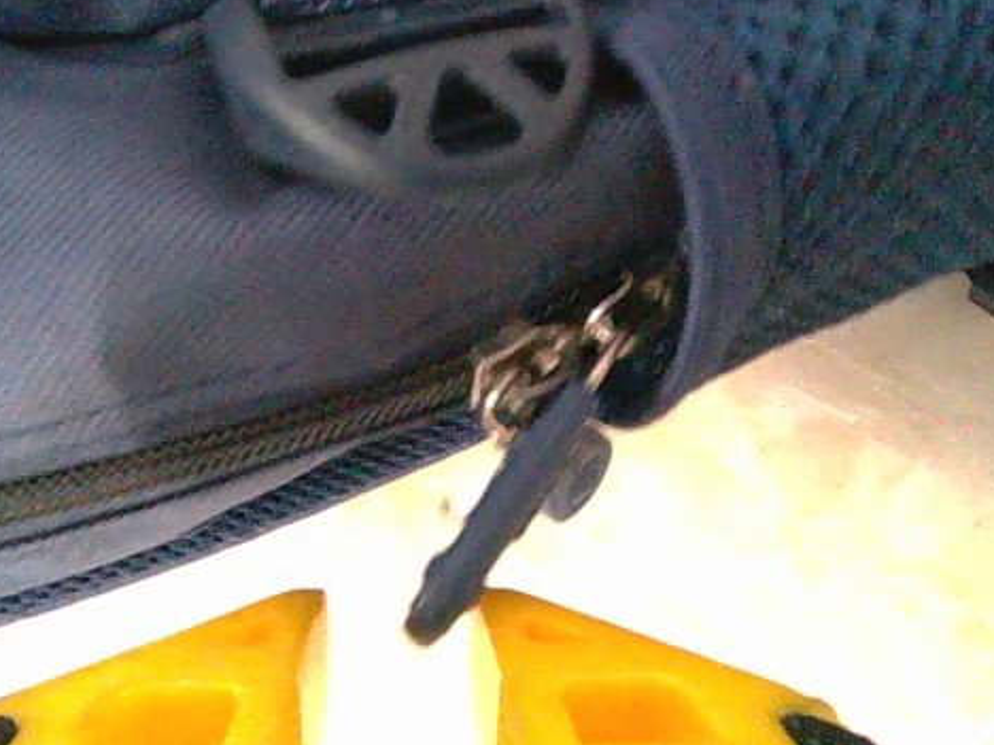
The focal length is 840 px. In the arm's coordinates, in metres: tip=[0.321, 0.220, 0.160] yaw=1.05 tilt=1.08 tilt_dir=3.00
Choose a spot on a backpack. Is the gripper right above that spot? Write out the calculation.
Backpack: at (20, 325)
Spot straight below the gripper: (744, 704)
Offset right in the picture ≈ -0.009 m
Offset up in the picture ≈ 0.020 m
Picture right, in the arm's axes = (cos(yaw), sin(yaw)) = (cos(1.05), sin(1.05)) = (0.498, 0.867)
Picture up, in the arm's axes = (-sin(yaw), cos(yaw)) = (-0.867, 0.498)
Move = offset right * picture right + offset up * picture up = -0.009 * (0.498, 0.867) + 0.020 * (-0.867, 0.498) = (-0.022, 0.002) m
Target = tip + move = (0.321, 0.220) + (-0.022, 0.002) = (0.299, 0.222) m
Distance to move = sqrt((-0.022)^2 + 0.002^2) = 0.022 m
Lined up (within 0.02 m)? 0.022 >= 0.02, so no
